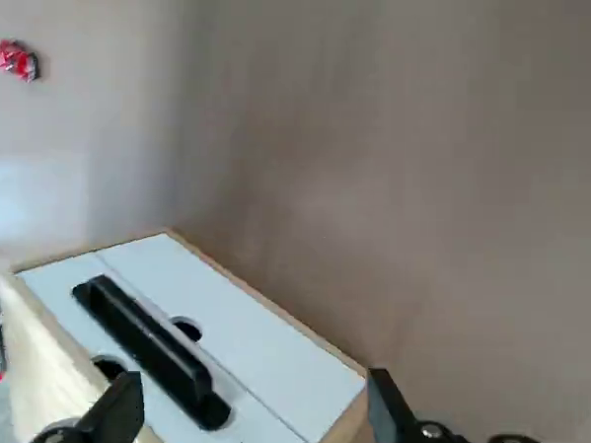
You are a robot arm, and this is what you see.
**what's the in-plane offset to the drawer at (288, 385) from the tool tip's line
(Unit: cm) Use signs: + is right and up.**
[+1.6, -9.5]

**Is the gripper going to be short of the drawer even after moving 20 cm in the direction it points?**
no

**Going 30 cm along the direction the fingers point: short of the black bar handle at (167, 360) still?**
no

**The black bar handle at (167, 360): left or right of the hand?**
left

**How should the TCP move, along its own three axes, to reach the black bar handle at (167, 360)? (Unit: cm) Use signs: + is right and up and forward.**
[-8.4, -6.3, +14.9]

